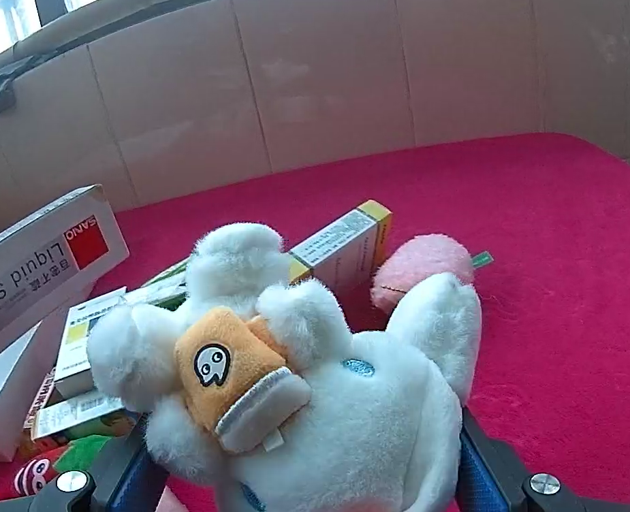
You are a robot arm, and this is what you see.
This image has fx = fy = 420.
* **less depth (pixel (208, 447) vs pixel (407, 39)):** pixel (208, 447)
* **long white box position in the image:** (39, 259)
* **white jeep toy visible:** No
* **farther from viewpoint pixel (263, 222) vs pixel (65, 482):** pixel (263, 222)
